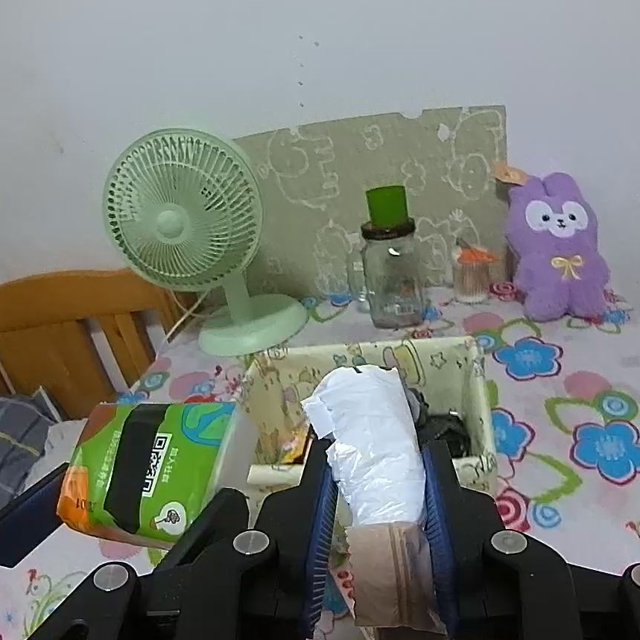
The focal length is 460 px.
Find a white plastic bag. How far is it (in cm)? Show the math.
Location: (357, 405)
Edges: (328, 457), (416, 435)
Size in pixels = √((416 - 328)² + (457 - 435)²) = 91 px
Real size ≈ 2.3 cm
Depth = focal length × real size / size in pixels = 460 × 2.3 / 91 = 11.6 cm
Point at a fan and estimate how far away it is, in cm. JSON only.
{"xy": [179, 197], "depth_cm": 47.9}
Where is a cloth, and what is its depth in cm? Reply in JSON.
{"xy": [614, 466], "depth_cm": 35.5}
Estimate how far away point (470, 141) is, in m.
0.64
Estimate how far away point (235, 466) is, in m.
0.14
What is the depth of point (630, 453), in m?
0.36
